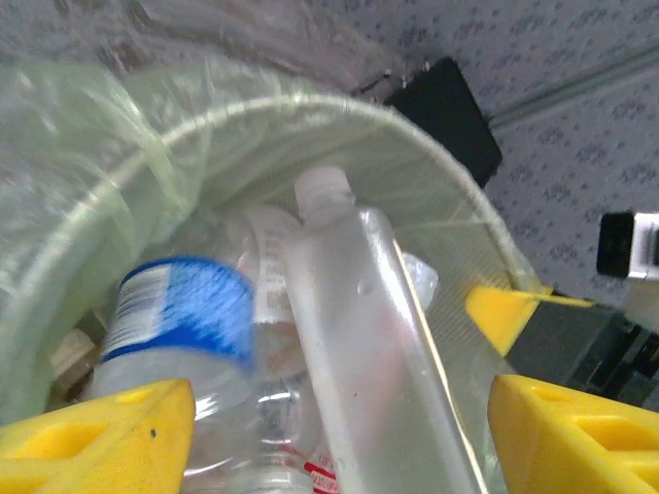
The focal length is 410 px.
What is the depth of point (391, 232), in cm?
19.9
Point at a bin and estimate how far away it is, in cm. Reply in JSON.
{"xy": [110, 160], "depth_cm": 10.7}
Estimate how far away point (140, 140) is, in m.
0.11
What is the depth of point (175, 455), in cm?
8.4
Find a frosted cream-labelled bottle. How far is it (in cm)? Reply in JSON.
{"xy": [396, 439], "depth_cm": 16.6}
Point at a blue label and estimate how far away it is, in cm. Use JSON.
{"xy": [183, 303], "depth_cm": 15.9}
